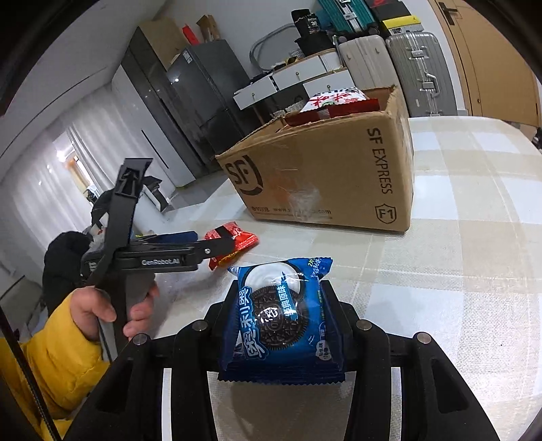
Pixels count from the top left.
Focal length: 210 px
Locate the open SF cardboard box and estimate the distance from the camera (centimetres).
[325, 173], 16.4 centimetres
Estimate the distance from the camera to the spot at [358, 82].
~100.3 centimetres
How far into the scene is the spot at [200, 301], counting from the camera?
~23.0 centimetres
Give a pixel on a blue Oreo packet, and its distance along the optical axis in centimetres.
[281, 322], 9.5 centimetres
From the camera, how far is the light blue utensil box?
Not in frame
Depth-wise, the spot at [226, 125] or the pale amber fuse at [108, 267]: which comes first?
Pale amber fuse not visible
